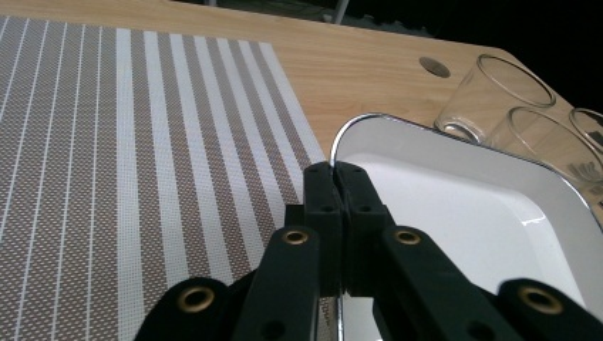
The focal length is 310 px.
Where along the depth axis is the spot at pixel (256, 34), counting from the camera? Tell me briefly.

I'd say 35.0 cm.

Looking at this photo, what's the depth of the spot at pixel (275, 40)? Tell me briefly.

35.4 cm from the camera.

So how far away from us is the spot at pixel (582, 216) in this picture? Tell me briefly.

Roughly 17.2 cm from the viewpoint.

